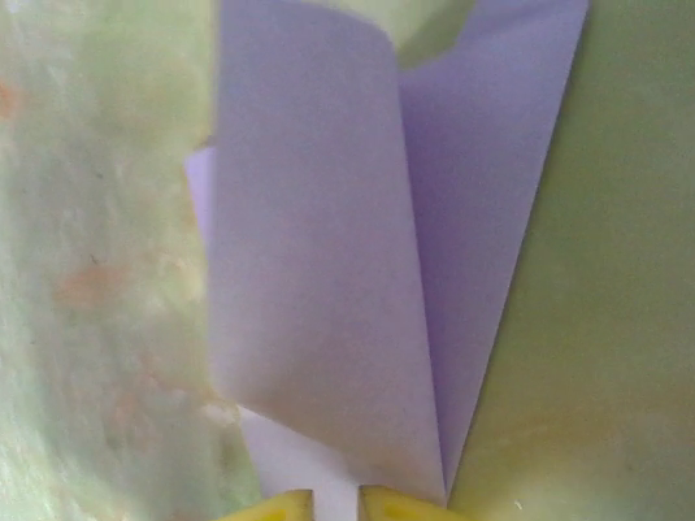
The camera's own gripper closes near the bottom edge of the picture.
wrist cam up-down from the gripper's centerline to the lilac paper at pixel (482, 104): Up: 6.9 cm.
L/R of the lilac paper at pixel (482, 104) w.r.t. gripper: Right.
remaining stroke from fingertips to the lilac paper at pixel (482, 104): 0.6 cm.
